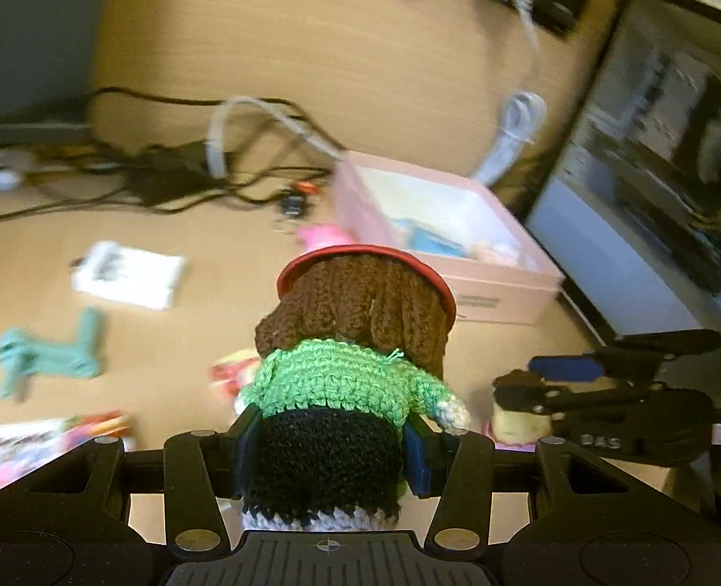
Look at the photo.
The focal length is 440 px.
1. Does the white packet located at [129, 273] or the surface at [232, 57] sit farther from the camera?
surface at [232, 57]
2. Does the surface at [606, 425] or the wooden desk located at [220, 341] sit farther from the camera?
wooden desk located at [220, 341]
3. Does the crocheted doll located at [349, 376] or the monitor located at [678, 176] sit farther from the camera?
monitor
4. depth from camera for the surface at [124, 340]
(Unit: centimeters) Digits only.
25.7
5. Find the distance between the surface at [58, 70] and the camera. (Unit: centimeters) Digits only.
23.0
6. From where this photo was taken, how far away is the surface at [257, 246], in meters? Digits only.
0.387
